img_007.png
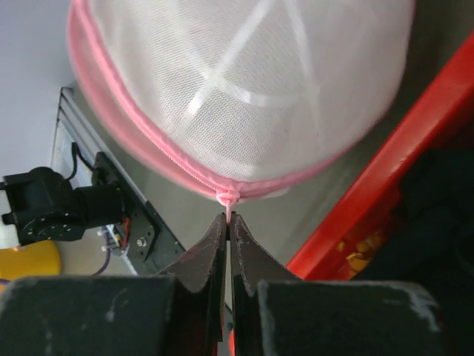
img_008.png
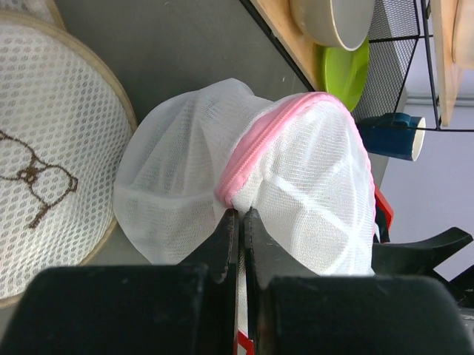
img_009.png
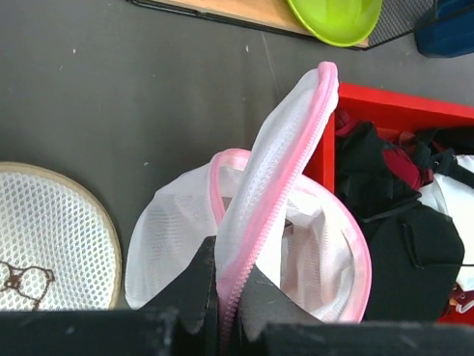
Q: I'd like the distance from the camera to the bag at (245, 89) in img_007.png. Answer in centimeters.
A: 11.6
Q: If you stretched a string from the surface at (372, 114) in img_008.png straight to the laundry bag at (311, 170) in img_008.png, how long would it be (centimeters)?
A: 58.3
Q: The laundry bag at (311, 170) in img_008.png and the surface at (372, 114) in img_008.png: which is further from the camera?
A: surface at (372, 114) in img_008.png
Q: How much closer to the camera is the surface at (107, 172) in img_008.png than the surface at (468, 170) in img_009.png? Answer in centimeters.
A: 23.3
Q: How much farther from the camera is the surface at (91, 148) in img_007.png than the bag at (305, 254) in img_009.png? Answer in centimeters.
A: 21.3
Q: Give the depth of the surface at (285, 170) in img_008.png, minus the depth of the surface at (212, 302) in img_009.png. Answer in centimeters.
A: 5.2
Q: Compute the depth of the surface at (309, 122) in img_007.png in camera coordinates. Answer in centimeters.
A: 12.4
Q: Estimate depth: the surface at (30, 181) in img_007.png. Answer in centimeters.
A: 35.4
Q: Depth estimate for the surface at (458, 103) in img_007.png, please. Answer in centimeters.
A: 11.2
